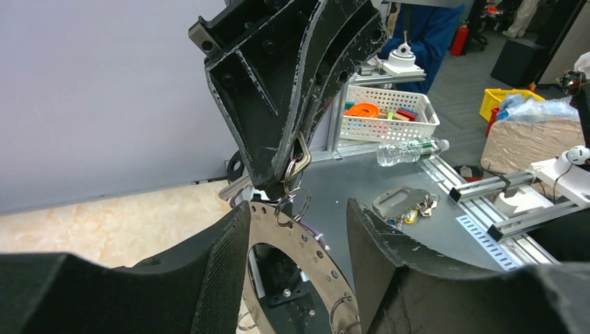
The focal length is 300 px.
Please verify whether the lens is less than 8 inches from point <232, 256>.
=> Yes.
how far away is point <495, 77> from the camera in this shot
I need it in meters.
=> 3.724 meters.
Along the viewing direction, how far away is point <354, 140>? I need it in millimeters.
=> 905 millimeters.
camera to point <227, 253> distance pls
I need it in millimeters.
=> 101 millimeters.
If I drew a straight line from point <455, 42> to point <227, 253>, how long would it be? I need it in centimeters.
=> 513.4 centimeters.
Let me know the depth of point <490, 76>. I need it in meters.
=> 3.785 meters.
